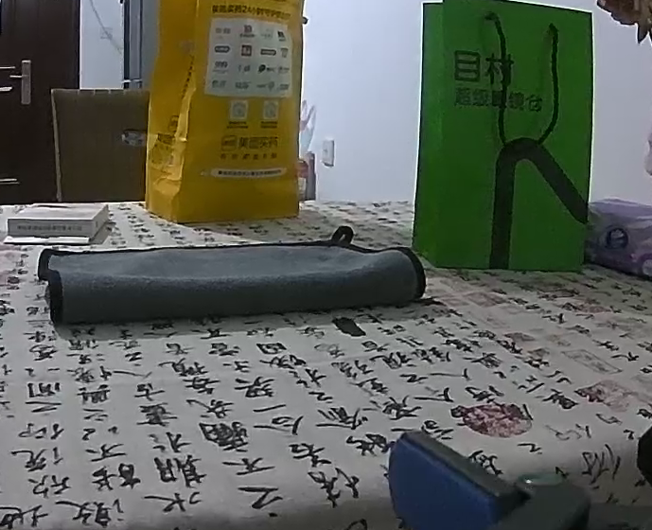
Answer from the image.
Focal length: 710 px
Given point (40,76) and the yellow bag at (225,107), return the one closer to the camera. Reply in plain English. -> The nearer to the camera, of point (40,76) and the yellow bag at (225,107), is the yellow bag at (225,107).
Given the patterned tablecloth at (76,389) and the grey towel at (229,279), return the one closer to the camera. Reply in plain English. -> The nearer to the camera, of the patterned tablecloth at (76,389) and the grey towel at (229,279), is the patterned tablecloth.
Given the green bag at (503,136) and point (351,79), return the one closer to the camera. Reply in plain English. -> The nearer to the camera, of the green bag at (503,136) and point (351,79), is the green bag at (503,136).
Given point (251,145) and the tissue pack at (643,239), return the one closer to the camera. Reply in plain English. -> The nearer to the camera, of point (251,145) and the tissue pack at (643,239), is the tissue pack at (643,239).
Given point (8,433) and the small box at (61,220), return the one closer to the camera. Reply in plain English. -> The nearer to the camera, of point (8,433) and the small box at (61,220), is point (8,433).
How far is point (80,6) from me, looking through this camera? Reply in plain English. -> Along the camera's viewing axis, point (80,6) is 4467 millimeters out.
